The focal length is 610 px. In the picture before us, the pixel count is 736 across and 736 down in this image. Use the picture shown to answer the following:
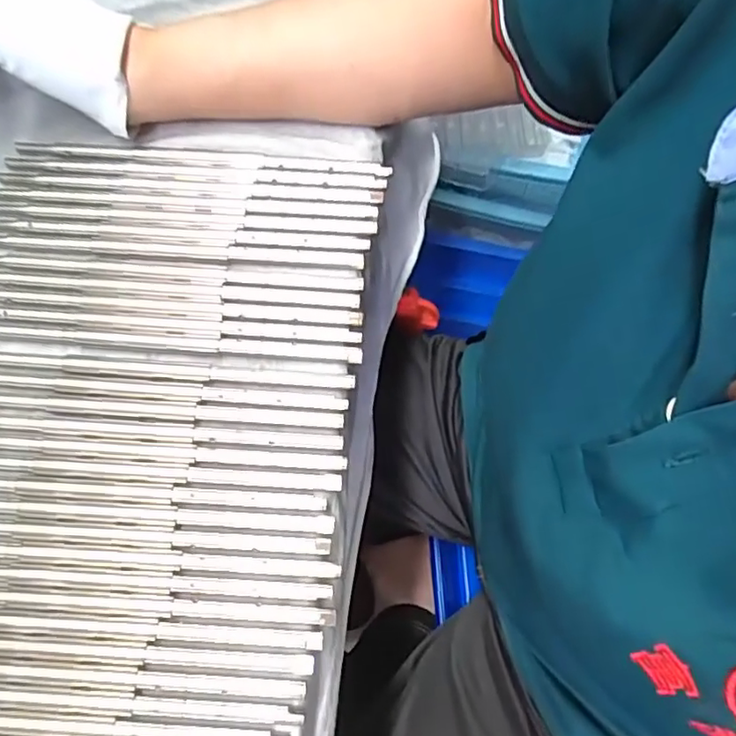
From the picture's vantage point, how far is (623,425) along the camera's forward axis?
0.22 meters

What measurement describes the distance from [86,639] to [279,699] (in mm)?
88

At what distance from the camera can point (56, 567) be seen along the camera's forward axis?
0.26 meters

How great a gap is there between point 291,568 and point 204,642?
0.159 feet

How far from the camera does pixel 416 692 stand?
476mm

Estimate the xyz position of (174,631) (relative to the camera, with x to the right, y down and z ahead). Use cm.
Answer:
(-8.5, 11.6, 25.6)

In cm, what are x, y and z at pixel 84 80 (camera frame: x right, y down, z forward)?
(-14.0, -14.0, 30.6)

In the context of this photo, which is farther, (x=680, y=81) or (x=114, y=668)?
(x=114, y=668)

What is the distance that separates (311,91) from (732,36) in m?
0.20

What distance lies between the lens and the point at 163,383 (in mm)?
299

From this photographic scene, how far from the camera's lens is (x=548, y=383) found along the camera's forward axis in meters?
0.24

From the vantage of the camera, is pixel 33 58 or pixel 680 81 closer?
pixel 680 81

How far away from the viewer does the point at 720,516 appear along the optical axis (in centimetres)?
19.0

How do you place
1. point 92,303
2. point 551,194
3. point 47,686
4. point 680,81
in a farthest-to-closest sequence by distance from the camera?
point 551,194 → point 92,303 → point 47,686 → point 680,81

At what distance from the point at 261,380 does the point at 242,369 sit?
11 millimetres

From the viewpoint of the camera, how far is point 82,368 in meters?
0.30

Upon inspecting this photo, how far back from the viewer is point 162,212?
33.3 cm

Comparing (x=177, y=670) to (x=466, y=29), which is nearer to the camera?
(x=177, y=670)

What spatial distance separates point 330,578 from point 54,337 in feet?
0.61

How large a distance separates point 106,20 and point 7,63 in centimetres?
5.4

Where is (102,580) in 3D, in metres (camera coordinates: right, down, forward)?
(-0.119, 0.096, 0.262)

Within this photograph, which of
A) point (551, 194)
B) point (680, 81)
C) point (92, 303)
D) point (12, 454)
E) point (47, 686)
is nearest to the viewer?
point (680, 81)

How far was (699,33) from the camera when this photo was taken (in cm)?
20.9
